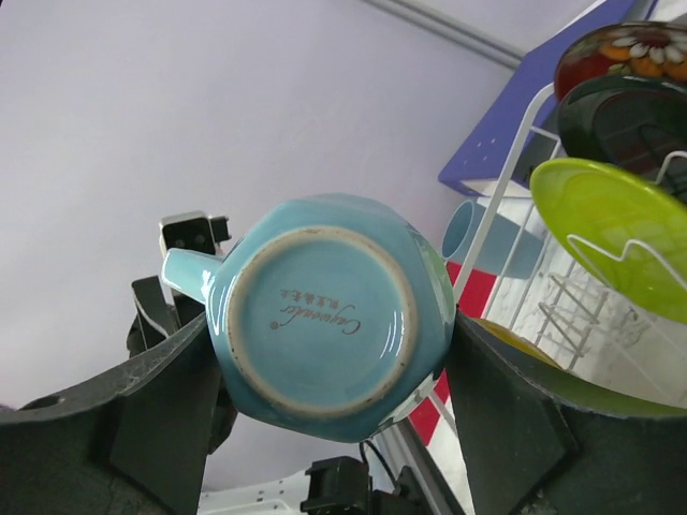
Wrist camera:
From the camera's point of view, which is nearer: the spot at pixel (x=283, y=70) or the spot at pixel (x=680, y=287)? Answer: The spot at pixel (x=680, y=287).
Which is further into the scene, the spot at pixel (x=528, y=78) or the spot at pixel (x=39, y=81)? Answer: The spot at pixel (x=39, y=81).
distance camera the spot at pixel (x=545, y=70)
In mm, please. Answer: Roughly 593 millimeters.
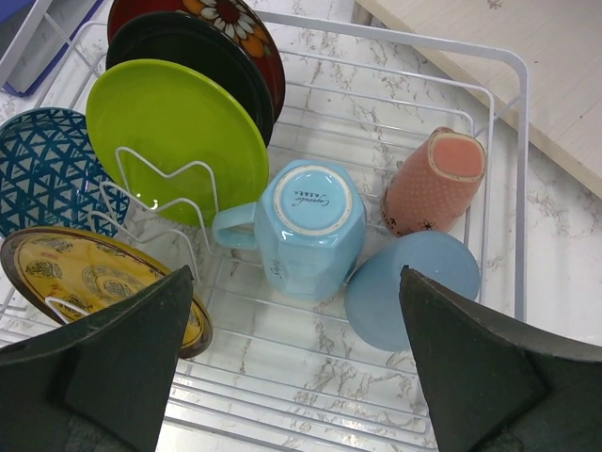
From the camera's point of view, which is nearer: the spot at pixel (x=445, y=44) or the spot at pixel (x=300, y=130)? Answer: The spot at pixel (x=445, y=44).
Which is further into the scene, the spot at pixel (x=246, y=158) or the spot at pixel (x=82, y=56)? Answer: The spot at pixel (x=82, y=56).
distance camera the spot at pixel (x=423, y=32)
In mm, please. Answer: Roughly 356 millimeters.
